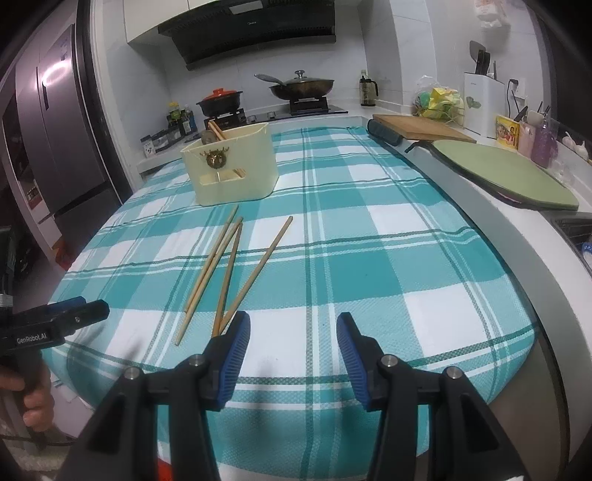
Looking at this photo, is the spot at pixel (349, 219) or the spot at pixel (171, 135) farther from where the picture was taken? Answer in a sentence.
Between the spot at pixel (349, 219) and the spot at pixel (171, 135), the greater distance from the camera belongs to the spot at pixel (171, 135).

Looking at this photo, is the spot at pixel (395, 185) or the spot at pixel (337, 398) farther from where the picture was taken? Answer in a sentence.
Between the spot at pixel (395, 185) and the spot at pixel (337, 398), the greater distance from the camera belongs to the spot at pixel (395, 185).

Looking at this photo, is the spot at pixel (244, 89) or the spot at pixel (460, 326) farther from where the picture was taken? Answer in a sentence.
Between the spot at pixel (244, 89) and the spot at pixel (460, 326), the greater distance from the camera belongs to the spot at pixel (244, 89).

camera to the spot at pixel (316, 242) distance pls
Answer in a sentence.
The spot at pixel (316, 242) appears at a camera distance of 29.2 centimetres.

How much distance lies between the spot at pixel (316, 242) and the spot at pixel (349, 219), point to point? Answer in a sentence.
Between the spot at pixel (316, 242) and the spot at pixel (349, 219), the distance is 6.6 centimetres.

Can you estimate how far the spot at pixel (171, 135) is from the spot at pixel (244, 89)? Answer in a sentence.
As the crow flies, the spot at pixel (244, 89) to the spot at pixel (171, 135) is 52.8 centimetres.

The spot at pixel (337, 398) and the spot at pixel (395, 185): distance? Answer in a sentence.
The vector from the spot at pixel (337, 398) to the spot at pixel (395, 185) has a length of 36.9 centimetres.

